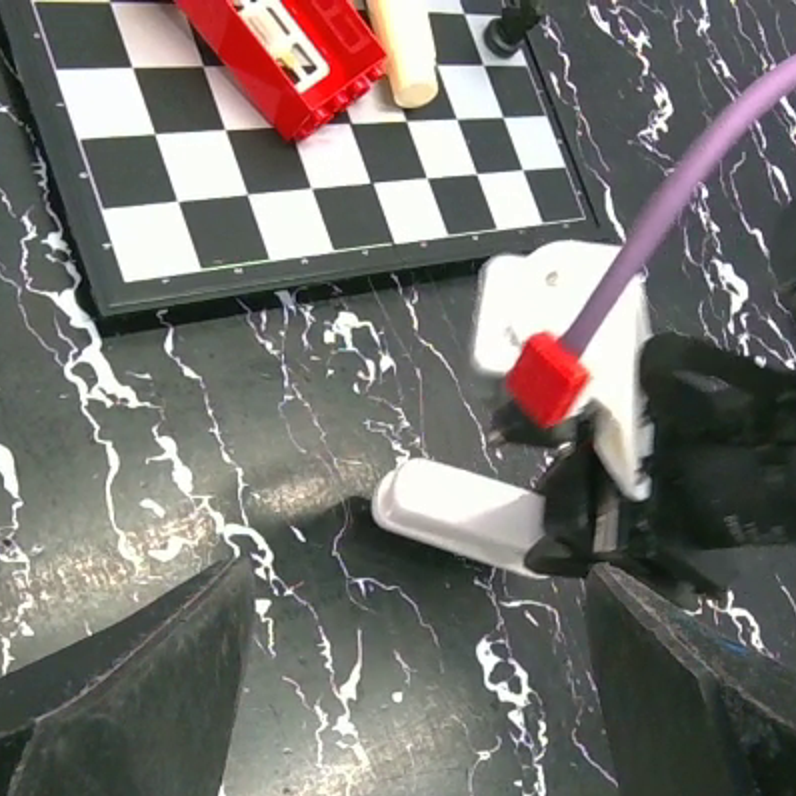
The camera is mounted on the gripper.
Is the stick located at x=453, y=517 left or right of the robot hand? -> right
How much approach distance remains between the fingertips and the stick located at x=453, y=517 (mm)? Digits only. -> 139
